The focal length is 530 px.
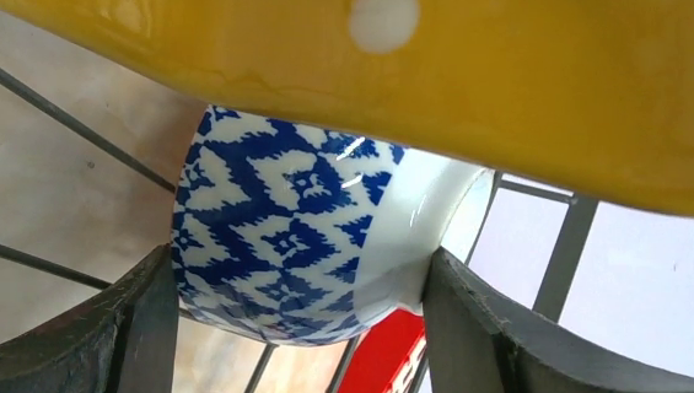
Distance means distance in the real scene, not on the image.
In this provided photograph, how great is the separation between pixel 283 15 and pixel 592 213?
7.49 inches

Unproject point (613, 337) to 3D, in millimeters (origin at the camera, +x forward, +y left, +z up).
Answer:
(365, -179, -94)

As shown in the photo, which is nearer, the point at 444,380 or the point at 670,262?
the point at 444,380

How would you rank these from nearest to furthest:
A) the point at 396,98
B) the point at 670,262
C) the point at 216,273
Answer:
the point at 396,98, the point at 216,273, the point at 670,262

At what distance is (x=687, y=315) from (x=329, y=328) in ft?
0.99

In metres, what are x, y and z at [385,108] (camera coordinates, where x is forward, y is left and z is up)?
(0.051, -0.004, 0.008)

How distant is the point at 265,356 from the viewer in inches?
9.98

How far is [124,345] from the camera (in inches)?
3.48

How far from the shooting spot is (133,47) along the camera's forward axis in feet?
0.20

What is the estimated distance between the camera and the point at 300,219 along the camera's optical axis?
11.2cm

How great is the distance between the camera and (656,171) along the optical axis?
44 mm

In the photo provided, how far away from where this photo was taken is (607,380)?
2.55 inches

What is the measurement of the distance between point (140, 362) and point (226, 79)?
64 millimetres

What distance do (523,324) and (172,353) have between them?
7.8 cm

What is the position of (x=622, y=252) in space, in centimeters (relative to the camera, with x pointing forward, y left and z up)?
(34.6, -17.5, -3.5)

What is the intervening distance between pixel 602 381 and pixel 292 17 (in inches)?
2.18

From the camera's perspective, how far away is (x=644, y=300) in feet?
1.14

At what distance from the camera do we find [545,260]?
1.228 ft

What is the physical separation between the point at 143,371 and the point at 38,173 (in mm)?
63

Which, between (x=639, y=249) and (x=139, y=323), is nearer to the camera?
(x=139, y=323)

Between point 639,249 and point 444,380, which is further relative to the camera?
point 639,249

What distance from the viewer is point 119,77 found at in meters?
0.14

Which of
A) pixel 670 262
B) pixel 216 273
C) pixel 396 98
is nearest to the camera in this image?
pixel 396 98
